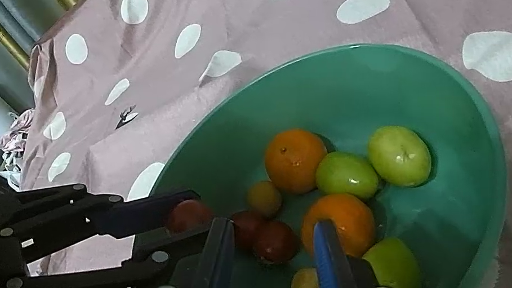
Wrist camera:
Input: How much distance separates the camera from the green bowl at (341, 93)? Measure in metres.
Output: Approximately 0.230 m.
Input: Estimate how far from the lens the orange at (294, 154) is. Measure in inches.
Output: Approximately 9.1 in.
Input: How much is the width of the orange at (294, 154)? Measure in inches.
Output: Approximately 1.5 in.
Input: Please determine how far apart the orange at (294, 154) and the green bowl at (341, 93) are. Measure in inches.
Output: Approximately 2.0 in.
